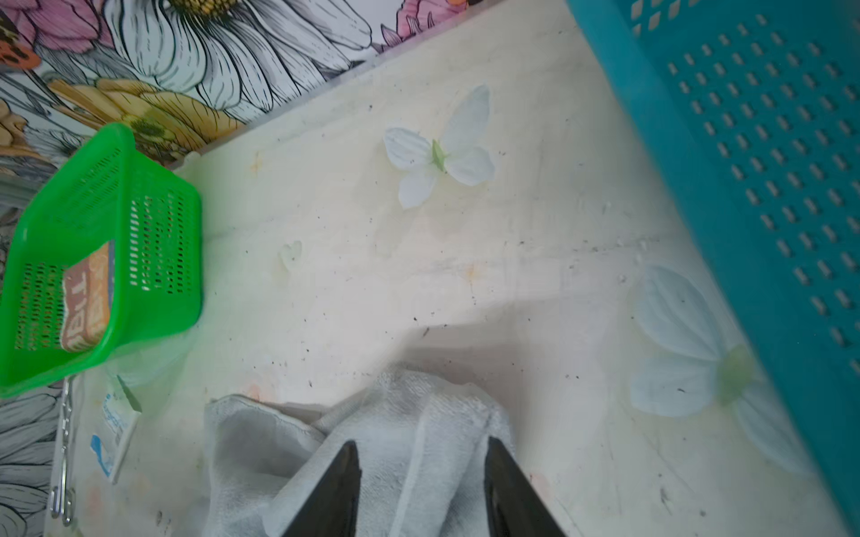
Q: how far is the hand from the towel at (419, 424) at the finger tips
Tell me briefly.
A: Approximately 9.3 cm.
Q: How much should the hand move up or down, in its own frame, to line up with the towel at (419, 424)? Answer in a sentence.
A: It's 6.6 cm down in the gripper's frame.
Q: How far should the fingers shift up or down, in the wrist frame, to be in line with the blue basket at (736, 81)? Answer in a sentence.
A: Move 10.7 cm up.
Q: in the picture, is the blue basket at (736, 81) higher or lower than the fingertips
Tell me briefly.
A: The blue basket at (736, 81) is higher in the picture.
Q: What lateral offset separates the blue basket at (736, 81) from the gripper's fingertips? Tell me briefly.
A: Close to 18.6 cm right.
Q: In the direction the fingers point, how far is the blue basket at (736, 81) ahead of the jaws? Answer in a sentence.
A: The blue basket at (736, 81) is 14.4 cm ahead.
